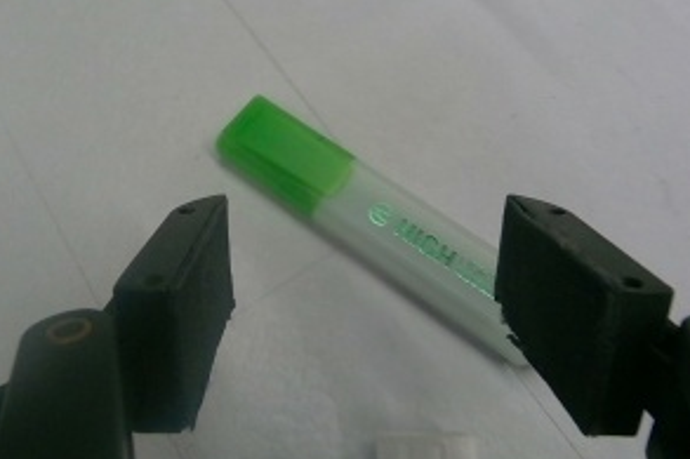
Q: Camera distance of the green cap near (x=269, y=144)?
A: 16.1 cm
Q: Can u tell how long the green cap near (x=269, y=144) is
A: 4.0 cm
Q: depth from camera for the highlighter near (x=406, y=238)
A: 15.1 cm
Q: How distant is the highlighter near (x=406, y=238) from the green cap near (x=269, y=144)?
A: 5.1 cm
Q: How wide is the green cap near (x=269, y=144) from the gripper's point of view?
A: 2.3 cm
